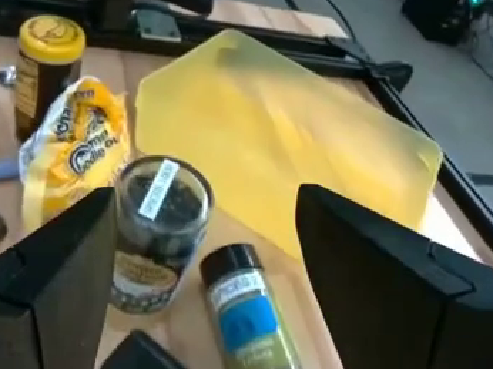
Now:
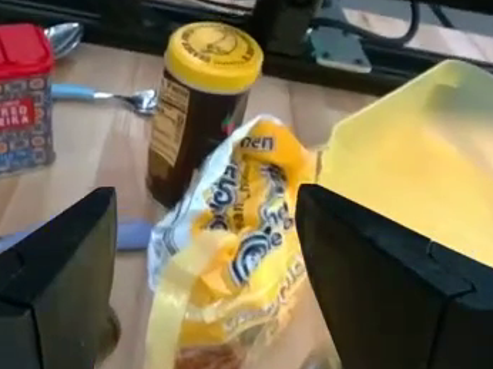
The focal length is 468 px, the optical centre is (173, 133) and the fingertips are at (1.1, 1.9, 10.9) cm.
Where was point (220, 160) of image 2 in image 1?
[59, 105]
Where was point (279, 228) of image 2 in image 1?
[102, 145]
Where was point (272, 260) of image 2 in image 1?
[100, 165]
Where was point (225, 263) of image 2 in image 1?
[65, 160]
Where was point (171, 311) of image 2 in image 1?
[36, 192]
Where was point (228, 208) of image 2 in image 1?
[66, 133]
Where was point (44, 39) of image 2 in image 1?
out of view
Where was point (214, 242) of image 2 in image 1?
[56, 149]
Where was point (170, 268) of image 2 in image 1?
[32, 168]
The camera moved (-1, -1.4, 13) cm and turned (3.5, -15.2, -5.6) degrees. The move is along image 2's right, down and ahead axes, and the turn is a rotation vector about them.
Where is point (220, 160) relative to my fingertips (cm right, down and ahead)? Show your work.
In image 1: (59, 105)
Lens distortion: small
Corrected for the turn = (59, 105) rotated by (-3.5, 15.2, 5.6) degrees = (187, 129)
Disparity in x = 187 − 220 = -33 px
Pixels from centre = 187 − 173 = 14 px
Depth = (focal length × move right − pixels from centre × move ahead) / disparity = (468 × (-1) − 14 × 13) / (-33) = (-468 − 182) / (-33) = -650 / (-33) = 19.7 cm
Right of the camera = (x − centre x) × depth / focal length = (220 − 173) × 19.7 / 468 = 2.0 cm
Down from the camera = (y − centre y) × depth / focal length = (160 − 133) × 19.7 / 468 = 1.1 cm
From the fingertips = (right, down, depth) − fingertips = (2.0, 1.1, 19.7) − (1.1, 1.9, 10.9) = (0.9, -0.8, 8.8) cm
Is that point where the fingertips would close? no
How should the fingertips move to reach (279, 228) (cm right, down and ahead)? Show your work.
In image 1: (102, 145)
Lens distortion: small
Corrected for the turn = (102, 145) rotated by (-3.5, 15.2, 5.6) degrees = (224, 173)
Disparity in x = 224 − 279 = -55 px
Pixels from centre = 224 − 173 = 51 px
Depth = (focal length × move right − pixels from centre × move ahead) / disparity = (468 × (-1) − 51 × 13) / (-55) = (-468 − 663) / (-55) = -1131 / (-55) = 20.6 cm
Right of the camera = (x − centre x) × depth / focal length = (279 − 173) × 20.6 / 468 = 4.7 cm
Down from the camera = (y − centre y) × depth / focal length = (228 − 133) × 20.6 / 468 = 4.2 cm
From the fingertips = (right, down, depth) − fingertips = (4.7, 4.2, 20.6) − (1.1, 1.9, 10.9) = (3.6, 2.3, 9.7) cm
Is that point where the fingertips would close? no
